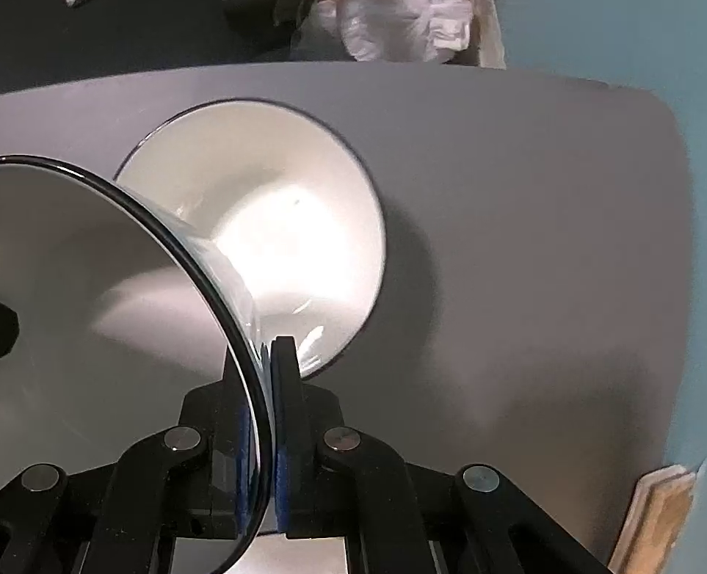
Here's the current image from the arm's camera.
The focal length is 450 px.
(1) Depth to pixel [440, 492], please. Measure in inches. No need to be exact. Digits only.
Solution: 3
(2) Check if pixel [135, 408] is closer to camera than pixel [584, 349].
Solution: Yes
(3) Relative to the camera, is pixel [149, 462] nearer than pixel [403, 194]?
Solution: Yes
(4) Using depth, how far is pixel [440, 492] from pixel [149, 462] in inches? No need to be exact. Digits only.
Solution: 2
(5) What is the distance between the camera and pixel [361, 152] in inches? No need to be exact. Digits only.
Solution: 8
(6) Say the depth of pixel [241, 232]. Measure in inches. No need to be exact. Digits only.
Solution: 8
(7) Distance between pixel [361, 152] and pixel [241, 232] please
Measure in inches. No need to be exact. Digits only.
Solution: 3
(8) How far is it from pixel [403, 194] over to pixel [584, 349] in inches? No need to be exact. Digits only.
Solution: 5
